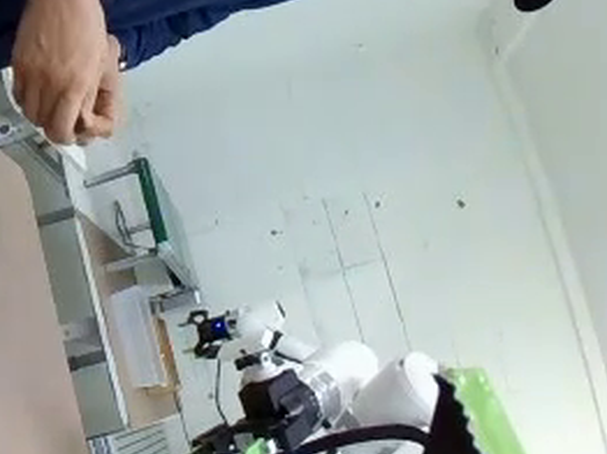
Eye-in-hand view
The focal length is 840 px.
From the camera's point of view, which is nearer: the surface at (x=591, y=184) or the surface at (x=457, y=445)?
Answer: the surface at (x=457, y=445)
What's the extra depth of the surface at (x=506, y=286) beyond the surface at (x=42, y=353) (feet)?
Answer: 7.8 ft
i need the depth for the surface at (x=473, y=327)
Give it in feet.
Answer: 11.2 ft
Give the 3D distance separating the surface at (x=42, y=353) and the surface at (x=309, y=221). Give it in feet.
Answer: 8.1 ft
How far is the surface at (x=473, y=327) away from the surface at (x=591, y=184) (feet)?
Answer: 2.4 ft
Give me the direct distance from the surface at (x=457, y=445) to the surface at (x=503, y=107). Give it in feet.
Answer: 12.2 ft
